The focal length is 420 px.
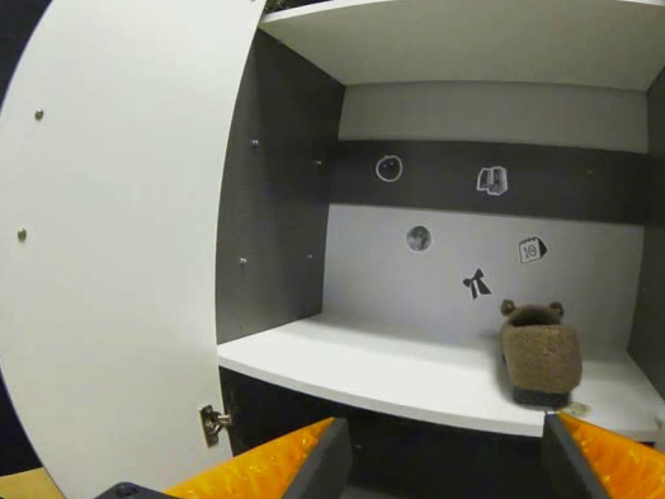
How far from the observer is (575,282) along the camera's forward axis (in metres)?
0.491

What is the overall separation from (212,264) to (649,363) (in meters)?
0.513

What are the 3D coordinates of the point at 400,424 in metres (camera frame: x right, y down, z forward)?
(0.095, 0.327, 0.603)

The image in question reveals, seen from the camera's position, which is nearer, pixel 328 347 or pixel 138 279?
pixel 138 279

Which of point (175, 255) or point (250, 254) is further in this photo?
point (250, 254)

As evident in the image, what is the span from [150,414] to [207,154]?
30.5 centimetres

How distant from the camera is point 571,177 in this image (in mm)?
493

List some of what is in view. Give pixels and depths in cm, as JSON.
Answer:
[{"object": "cabinet", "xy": [491, 29], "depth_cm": 39.1}]

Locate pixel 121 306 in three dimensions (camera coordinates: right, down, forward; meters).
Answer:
(-0.197, 0.057, 0.330)

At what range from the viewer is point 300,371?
0.405 metres

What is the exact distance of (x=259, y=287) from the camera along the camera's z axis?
0.531m

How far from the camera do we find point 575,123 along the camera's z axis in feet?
1.602

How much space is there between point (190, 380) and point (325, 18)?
0.494 meters

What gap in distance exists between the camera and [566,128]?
49.6cm

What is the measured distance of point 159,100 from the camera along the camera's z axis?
1.123ft

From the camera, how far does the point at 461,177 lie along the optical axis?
22.61 inches

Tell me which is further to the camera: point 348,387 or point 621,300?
point 621,300

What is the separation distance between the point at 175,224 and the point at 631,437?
1.542 feet
